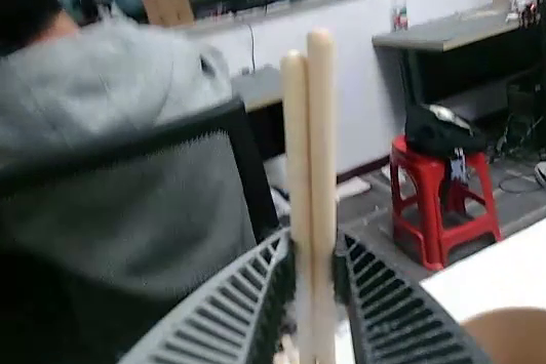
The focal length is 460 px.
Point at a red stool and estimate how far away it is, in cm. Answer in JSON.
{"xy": [427, 171], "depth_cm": 158.8}
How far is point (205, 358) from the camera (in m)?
0.09
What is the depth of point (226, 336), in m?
0.09
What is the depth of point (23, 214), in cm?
56.9
